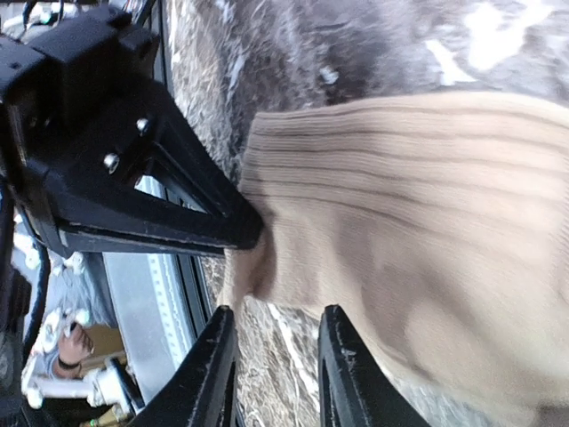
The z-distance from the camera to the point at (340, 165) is 104 millimeters.
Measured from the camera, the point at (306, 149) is 116 millimeters away.
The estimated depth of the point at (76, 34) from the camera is 70 millimeters.
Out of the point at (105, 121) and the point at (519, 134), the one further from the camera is the point at (105, 121).
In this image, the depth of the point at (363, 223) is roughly 100 millimeters.
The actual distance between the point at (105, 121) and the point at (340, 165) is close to 85 millimeters.
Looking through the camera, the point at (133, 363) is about 528 millimeters away.
